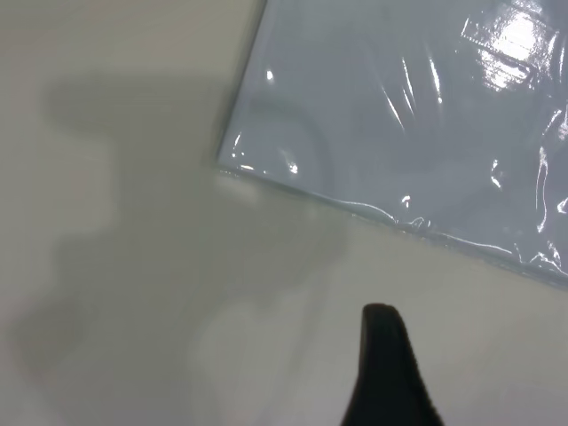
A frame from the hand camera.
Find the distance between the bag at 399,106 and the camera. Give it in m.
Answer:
0.312 meters.
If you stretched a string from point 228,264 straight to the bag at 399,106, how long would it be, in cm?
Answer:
13.3 centimeters.
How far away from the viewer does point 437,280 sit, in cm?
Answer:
33.3 centimeters.
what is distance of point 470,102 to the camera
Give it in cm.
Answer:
32.2 centimeters.
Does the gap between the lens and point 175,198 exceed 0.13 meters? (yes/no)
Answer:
Yes.
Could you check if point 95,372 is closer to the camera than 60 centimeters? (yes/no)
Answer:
Yes.
